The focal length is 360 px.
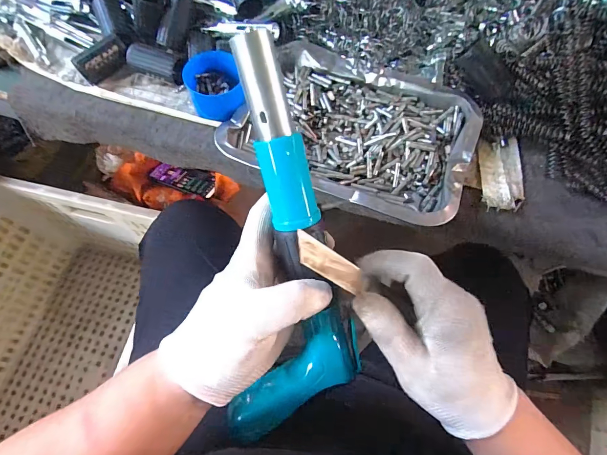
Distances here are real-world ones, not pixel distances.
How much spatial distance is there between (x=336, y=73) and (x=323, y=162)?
132 mm

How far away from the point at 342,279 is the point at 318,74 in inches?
12.14

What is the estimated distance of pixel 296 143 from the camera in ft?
0.71

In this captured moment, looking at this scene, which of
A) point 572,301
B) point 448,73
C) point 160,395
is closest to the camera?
point 160,395

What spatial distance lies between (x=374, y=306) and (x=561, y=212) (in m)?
0.29

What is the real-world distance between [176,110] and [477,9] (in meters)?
0.38

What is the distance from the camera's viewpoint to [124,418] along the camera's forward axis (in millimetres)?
214

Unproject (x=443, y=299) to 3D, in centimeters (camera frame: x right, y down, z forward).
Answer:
(8.4, 4.4, 21.4)

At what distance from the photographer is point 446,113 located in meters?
0.41

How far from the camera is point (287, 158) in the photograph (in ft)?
0.72

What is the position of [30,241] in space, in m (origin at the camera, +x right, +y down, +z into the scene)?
(-0.676, 0.036, 0.878)

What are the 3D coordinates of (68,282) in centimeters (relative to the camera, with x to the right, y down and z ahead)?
(-63.8, 15.0, 96.3)

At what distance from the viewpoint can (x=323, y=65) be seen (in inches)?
16.94

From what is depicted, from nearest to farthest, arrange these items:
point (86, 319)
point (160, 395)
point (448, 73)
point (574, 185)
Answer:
point (160, 395)
point (574, 185)
point (448, 73)
point (86, 319)

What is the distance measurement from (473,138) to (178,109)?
34.2 cm

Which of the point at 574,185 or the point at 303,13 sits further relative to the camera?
the point at 303,13

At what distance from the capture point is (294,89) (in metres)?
0.41

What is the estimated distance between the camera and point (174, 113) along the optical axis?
1.383 feet

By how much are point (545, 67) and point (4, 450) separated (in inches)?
21.61

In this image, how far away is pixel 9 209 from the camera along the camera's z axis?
0.79 m

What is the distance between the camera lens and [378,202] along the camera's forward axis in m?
0.34

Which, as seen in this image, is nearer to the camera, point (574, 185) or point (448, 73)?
point (574, 185)

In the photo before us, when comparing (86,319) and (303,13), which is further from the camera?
(86,319)
